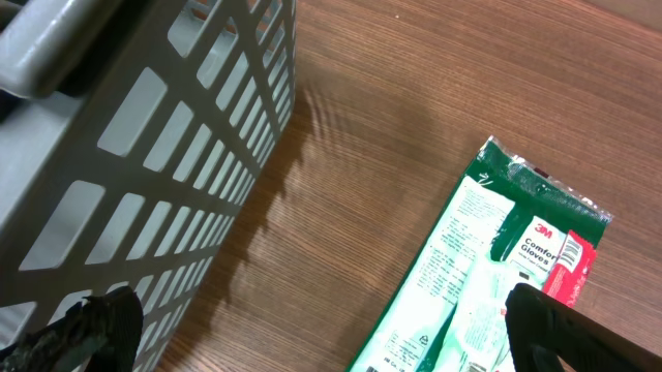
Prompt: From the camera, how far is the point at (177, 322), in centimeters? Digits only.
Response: 30.0

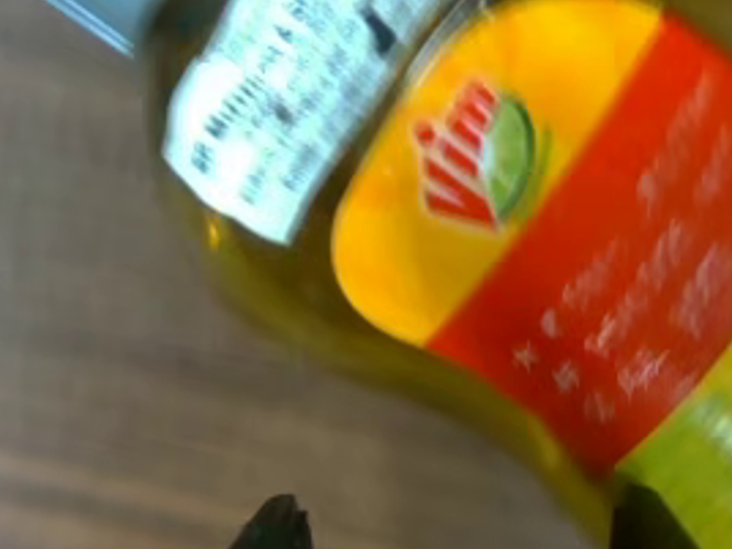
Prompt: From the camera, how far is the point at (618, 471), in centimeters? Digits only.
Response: 10.2

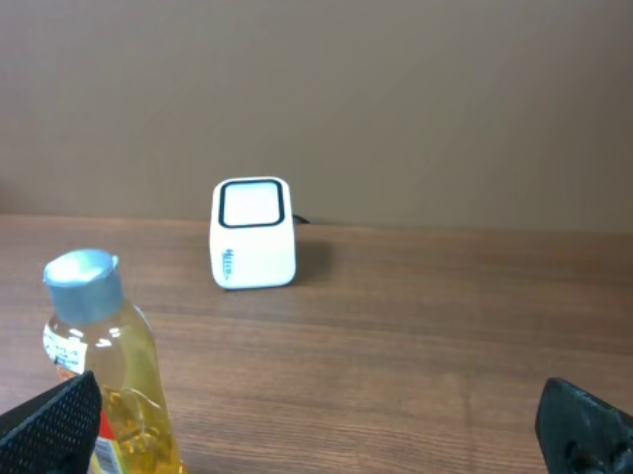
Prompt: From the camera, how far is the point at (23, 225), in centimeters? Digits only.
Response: 66.7

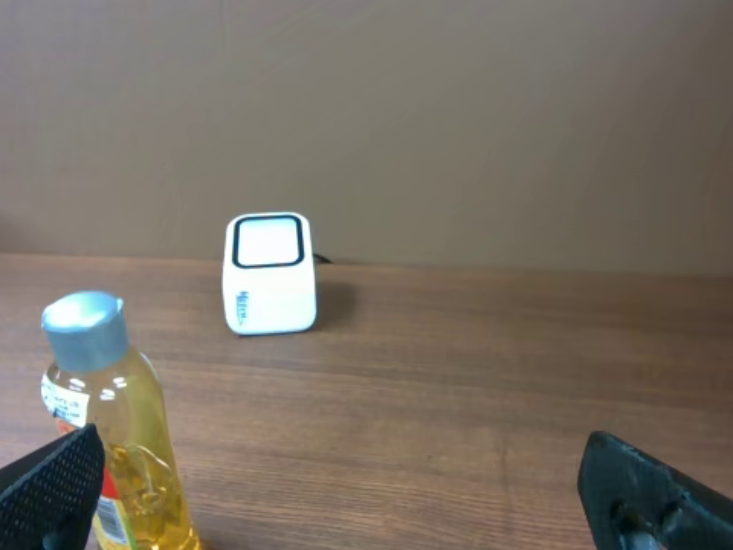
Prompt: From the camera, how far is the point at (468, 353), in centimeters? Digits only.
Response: 46.0

